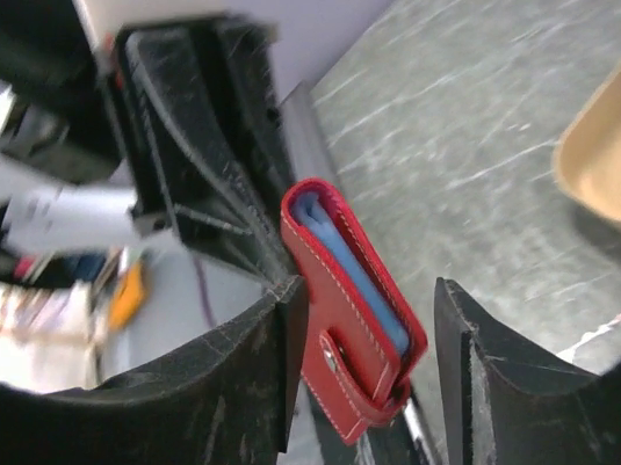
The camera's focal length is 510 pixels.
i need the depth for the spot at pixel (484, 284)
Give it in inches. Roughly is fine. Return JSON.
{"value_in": 17}
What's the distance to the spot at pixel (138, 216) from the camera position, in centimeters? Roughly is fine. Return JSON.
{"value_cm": 26}
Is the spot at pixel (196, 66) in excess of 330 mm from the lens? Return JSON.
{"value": false}
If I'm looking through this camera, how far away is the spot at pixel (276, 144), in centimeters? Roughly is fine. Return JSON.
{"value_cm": 22}
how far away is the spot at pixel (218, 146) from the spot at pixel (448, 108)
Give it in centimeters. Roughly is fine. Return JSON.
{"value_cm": 37}
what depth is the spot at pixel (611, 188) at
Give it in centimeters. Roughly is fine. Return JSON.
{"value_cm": 36}
